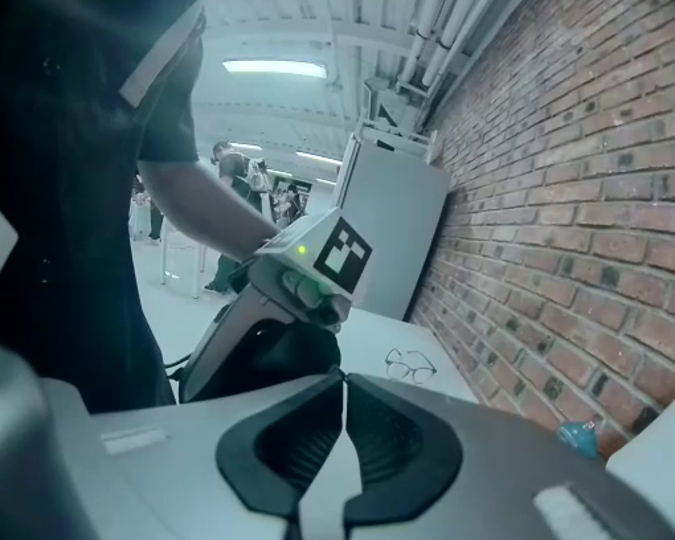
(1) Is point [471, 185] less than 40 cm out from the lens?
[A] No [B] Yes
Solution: A
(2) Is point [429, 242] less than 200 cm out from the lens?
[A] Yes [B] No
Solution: A
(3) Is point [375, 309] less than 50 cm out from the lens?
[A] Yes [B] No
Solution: B
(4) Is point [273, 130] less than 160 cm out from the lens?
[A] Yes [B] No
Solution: B
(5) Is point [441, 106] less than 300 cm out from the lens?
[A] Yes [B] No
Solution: A
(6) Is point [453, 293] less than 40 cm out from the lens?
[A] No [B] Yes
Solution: A
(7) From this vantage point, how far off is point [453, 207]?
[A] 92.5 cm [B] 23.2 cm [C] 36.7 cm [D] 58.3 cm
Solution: A
